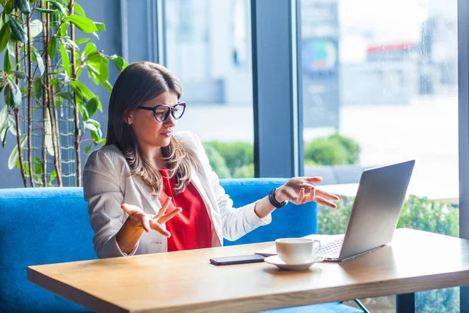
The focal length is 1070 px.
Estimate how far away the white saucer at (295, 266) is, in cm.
267.8
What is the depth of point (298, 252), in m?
2.666
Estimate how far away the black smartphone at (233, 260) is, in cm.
279.2
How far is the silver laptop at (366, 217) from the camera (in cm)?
282.1
